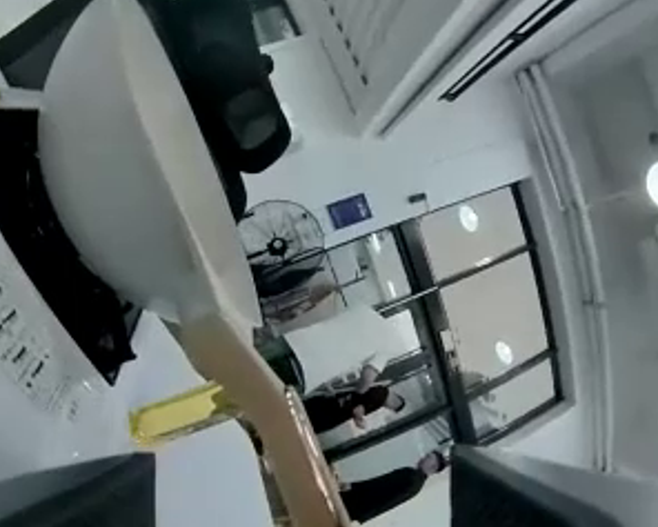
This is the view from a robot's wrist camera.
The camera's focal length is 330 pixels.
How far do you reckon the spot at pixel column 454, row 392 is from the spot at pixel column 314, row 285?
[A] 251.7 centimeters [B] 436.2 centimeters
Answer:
A
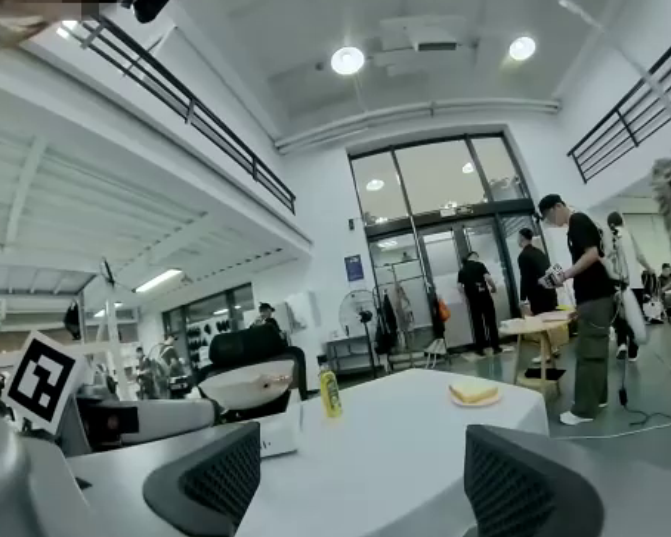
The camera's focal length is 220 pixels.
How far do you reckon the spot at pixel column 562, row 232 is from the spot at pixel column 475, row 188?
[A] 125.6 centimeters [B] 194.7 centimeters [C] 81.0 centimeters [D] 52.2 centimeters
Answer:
B
